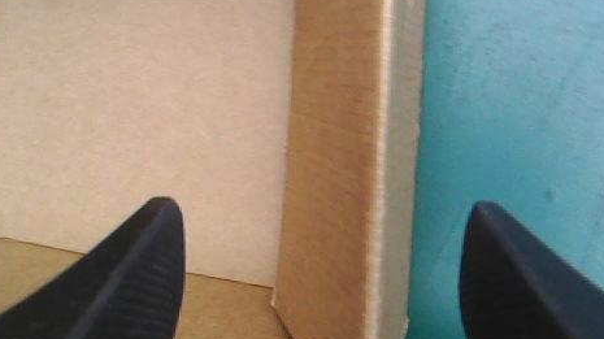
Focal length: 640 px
Prompt: How big is the sideways gap from the hand to the box at <163, 1>, and which way? (Unit: m) Roughly is fine.
Response: Left 0.08 m

Prompt: In gripper-forward terms, how far away is the box at <163, 1> from the tips? (Unit: m) Roughly is fine.
Response: Approx. 0.22 m

